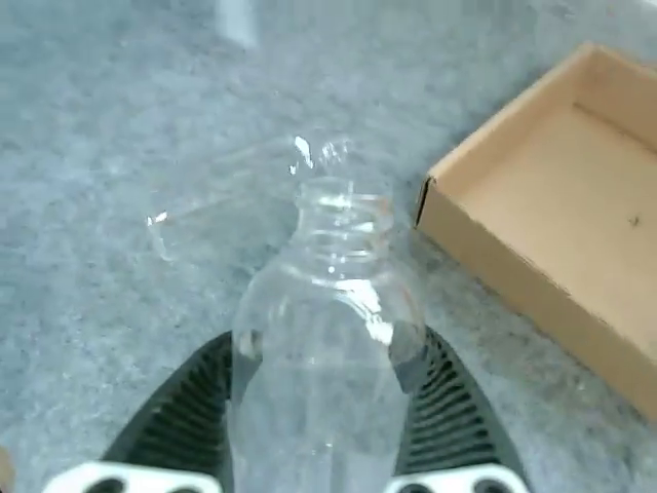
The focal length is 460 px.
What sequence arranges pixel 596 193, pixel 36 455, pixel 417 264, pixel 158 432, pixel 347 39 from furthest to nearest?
pixel 347 39
pixel 596 193
pixel 417 264
pixel 36 455
pixel 158 432

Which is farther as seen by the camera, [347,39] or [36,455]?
[347,39]

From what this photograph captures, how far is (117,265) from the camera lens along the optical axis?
22.9cm

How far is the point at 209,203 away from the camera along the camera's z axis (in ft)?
0.821

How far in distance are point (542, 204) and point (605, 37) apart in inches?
6.78

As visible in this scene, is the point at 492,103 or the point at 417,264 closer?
the point at 417,264

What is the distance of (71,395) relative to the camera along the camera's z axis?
196 millimetres

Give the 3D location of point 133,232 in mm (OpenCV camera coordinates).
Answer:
(-106, -7, 239)

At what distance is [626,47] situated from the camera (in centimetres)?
32.8

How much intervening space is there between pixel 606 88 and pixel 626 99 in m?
0.013

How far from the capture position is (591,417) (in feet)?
0.646

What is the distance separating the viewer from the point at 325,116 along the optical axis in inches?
11.30

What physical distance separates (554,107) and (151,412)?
0.279 meters

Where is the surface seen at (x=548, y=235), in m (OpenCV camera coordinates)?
(0.109, -0.006, 0.242)

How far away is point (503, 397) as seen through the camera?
0.657 feet

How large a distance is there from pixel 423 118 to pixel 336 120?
0.054m

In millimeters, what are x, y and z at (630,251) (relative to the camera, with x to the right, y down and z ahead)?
(149, 2, 238)

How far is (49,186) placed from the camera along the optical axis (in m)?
0.254

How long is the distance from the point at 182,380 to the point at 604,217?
0.235 meters

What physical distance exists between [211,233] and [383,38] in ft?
0.632

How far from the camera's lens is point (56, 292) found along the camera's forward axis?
221 mm

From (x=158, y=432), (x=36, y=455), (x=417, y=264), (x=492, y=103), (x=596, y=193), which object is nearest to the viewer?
(x=158, y=432)

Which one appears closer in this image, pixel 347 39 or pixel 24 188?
pixel 24 188
